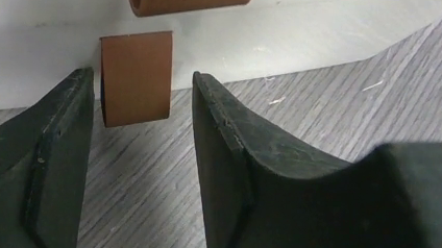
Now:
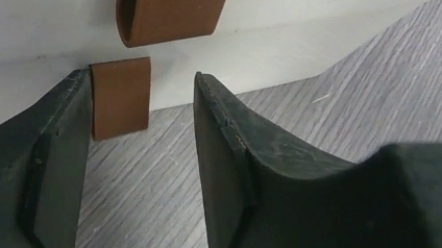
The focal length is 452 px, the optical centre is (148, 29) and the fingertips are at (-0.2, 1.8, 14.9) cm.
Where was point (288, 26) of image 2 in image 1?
[340, 0]
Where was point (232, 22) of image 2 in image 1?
out of view
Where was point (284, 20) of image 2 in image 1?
out of view
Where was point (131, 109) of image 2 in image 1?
[149, 94]
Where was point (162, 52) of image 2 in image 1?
[185, 25]
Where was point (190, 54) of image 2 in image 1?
[219, 29]
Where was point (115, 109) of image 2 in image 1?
[129, 93]
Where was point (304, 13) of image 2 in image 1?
out of view
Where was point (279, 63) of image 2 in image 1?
[328, 42]
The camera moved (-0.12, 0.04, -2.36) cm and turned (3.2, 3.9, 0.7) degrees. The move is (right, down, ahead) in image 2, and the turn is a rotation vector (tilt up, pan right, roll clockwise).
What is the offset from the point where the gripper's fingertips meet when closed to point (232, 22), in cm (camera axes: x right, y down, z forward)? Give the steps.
In image 1: out of view, so can't triangulate
Depth ≈ 13.8 cm
Right of the camera = (x - centre x) · depth / focal length = (232 - 148) · 13.8 / 452 = 2.6 cm
Down from the camera = (y - centre y) · depth / focal length = (22 - 29) · 13.8 / 452 = -0.2 cm
Offset = (right, down, depth) - fingertips = (2.6, -0.2, 13.8) - (-0.2, 1.8, 14.9) = (2.8, -2.0, -1.1) cm
Between the fingers? no
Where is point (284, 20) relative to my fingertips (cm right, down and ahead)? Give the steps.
In image 1: out of view, so can't triangulate
Depth ≈ 14.8 cm
Right of the camera = (x - centre x) · depth / focal length = (284 - 148) · 14.8 / 452 = 4.5 cm
Down from the camera = (y - centre y) · depth / focal length = (20 - 29) · 14.8 / 452 = -0.3 cm
Offset = (right, down, depth) - fingertips = (4.5, -0.3, 14.8) - (-0.2, 1.8, 14.9) = (4.7, -2.1, -0.1) cm
Between the fingers? maybe
